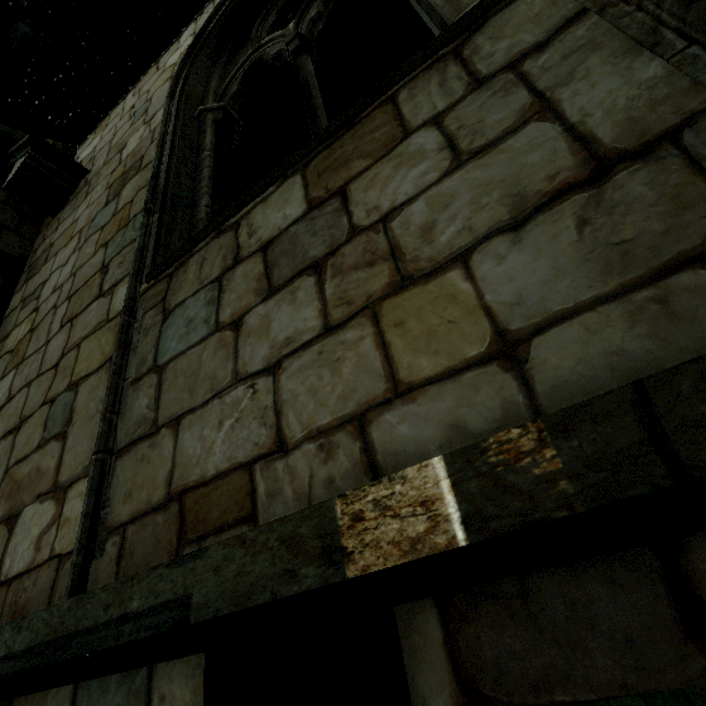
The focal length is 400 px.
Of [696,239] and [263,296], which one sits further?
[263,296]

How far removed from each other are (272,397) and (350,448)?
1.39 ft

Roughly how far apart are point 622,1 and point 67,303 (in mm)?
3828

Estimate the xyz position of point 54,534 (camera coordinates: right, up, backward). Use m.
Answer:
(-1.43, -0.87, -1.98)

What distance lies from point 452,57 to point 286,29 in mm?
2877

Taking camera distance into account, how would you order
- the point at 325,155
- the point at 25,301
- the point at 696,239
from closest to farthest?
the point at 696,239
the point at 325,155
the point at 25,301

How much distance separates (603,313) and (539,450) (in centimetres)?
39

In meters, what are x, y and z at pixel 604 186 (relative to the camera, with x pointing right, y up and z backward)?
(0.68, 0.45, -1.07)

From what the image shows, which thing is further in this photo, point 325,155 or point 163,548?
point 325,155

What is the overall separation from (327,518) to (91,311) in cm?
272

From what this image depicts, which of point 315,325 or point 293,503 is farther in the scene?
point 315,325

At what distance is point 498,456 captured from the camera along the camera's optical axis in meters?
0.83

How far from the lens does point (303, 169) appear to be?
6.57ft

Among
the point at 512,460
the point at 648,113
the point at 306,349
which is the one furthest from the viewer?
the point at 306,349

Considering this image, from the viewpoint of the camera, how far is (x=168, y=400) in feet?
6.09

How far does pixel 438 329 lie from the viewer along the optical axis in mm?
1174

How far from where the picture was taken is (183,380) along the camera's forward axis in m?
1.85

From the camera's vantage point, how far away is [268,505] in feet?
4.20

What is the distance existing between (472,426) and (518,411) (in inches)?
4.5

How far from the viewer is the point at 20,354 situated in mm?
3472

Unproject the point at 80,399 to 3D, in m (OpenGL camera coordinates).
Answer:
(-1.60, -0.27, -2.42)

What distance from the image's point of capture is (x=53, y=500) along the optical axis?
2.11m

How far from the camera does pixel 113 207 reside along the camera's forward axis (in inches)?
146
